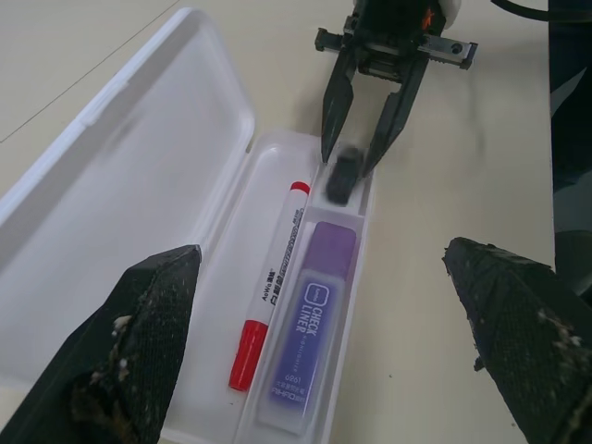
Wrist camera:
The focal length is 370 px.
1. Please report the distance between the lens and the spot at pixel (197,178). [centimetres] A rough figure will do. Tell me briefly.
The distance from the camera to the spot at pixel (197,178) is 21 centimetres.
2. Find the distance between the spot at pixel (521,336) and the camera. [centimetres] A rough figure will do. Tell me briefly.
The z-distance from the camera to the spot at pixel (521,336) is 7 centimetres.
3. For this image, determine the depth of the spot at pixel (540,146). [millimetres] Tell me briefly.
Seen from the camera, the spot at pixel (540,146) lies at a depth of 273 millimetres.
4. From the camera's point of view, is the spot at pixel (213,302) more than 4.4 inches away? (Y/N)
Y.
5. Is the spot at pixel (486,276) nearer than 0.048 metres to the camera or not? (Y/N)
N.
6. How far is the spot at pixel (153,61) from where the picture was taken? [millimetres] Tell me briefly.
From the lens, the spot at pixel (153,61) is about 167 millimetres away.
